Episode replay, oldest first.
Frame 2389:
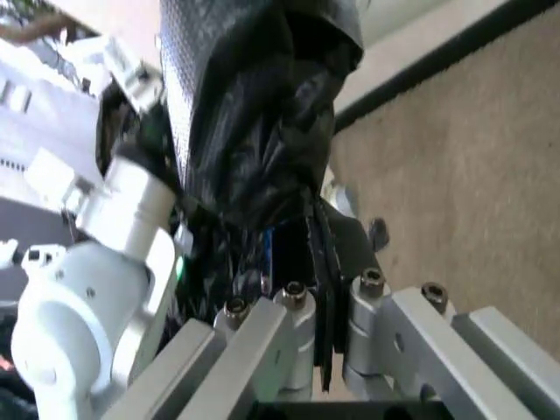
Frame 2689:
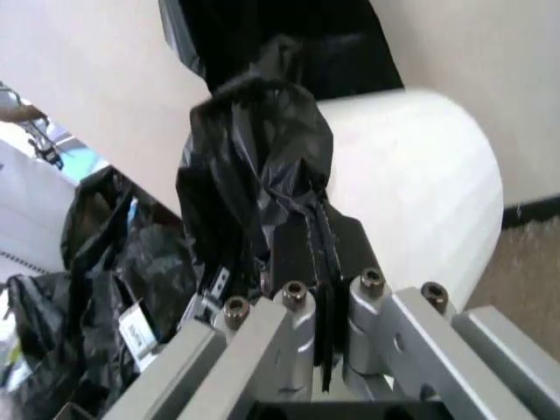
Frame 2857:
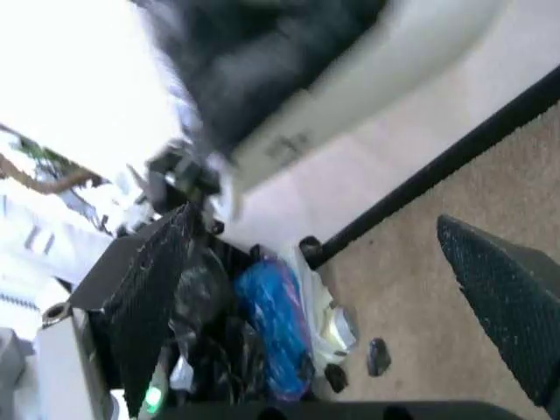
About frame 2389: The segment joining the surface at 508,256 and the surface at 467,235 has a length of 6.6 cm.
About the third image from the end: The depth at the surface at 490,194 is 48.4 cm.
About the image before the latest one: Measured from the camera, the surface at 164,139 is 63.0 cm away.
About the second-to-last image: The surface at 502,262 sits 58.2 cm from the camera.
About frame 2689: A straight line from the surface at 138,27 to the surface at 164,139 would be 20.8 cm long.
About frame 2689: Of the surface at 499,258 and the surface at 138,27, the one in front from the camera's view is the surface at 138,27.
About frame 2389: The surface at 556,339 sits 38.3 cm from the camera.
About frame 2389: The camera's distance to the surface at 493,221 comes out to 47.1 cm.
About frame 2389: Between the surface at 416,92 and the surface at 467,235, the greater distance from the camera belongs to the surface at 416,92.
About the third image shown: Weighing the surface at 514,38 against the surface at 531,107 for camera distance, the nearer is the surface at 514,38.
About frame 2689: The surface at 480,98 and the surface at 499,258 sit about 30.3 cm from each other.
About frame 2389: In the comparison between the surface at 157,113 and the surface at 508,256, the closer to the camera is the surface at 157,113.
